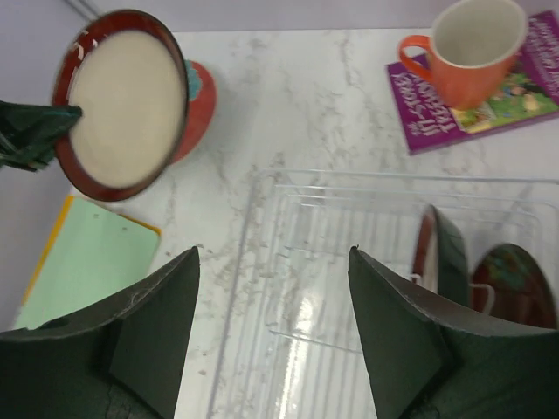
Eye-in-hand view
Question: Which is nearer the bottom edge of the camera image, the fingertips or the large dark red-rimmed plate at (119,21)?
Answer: The fingertips.

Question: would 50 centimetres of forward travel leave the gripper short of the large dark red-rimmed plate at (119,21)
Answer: Nope.

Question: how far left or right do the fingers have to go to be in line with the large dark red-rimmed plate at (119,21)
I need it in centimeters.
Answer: Left by 16.5 centimetres.

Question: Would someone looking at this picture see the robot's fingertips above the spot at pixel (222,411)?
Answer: Yep.

